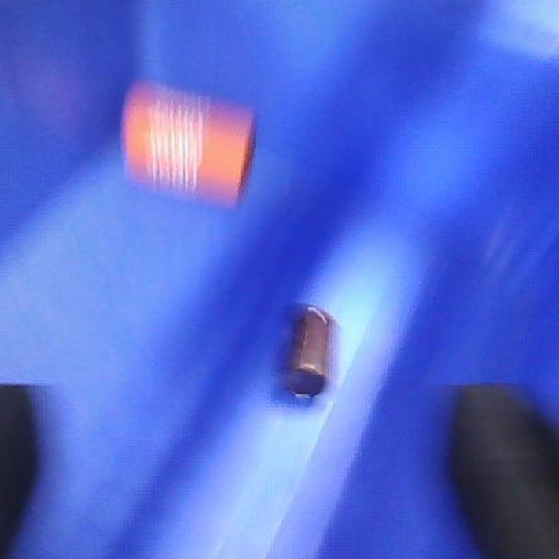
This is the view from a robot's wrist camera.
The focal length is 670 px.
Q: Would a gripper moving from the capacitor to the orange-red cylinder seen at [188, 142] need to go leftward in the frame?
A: yes
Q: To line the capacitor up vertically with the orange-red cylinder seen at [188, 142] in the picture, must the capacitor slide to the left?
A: yes
